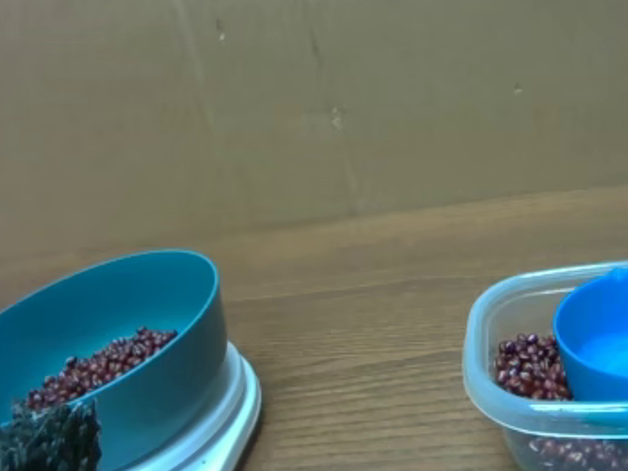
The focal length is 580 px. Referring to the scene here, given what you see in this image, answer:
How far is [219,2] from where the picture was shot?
1.983ft

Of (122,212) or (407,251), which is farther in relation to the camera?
(122,212)

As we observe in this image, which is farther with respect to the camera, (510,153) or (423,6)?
(510,153)

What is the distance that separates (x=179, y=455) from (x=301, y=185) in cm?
38.1

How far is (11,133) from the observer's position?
0.750 m

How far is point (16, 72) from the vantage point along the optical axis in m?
0.709

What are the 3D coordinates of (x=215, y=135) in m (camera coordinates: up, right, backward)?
(0.113, -0.109, -0.671)

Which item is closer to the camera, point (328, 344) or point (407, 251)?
point (328, 344)

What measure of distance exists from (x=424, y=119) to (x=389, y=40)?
8.7 cm

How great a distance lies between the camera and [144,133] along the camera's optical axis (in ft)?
2.286

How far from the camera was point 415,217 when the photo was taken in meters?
0.619

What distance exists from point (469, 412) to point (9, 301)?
563 millimetres

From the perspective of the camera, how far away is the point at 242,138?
2.179ft

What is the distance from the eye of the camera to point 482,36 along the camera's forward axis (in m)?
0.543

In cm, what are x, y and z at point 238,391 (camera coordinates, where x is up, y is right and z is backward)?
(-9.8, -4.6, -37.7)

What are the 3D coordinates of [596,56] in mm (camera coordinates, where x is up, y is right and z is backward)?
(170, 268, -519)

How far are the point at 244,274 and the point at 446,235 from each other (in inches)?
8.23

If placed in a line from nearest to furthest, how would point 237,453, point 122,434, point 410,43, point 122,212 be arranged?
point 122,434, point 237,453, point 410,43, point 122,212

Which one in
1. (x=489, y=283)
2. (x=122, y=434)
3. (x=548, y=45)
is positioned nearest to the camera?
(x=122, y=434)

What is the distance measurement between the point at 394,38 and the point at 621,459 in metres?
0.442

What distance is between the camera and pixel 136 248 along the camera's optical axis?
756 millimetres

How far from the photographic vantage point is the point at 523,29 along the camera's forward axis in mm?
529

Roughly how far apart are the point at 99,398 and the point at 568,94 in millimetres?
481
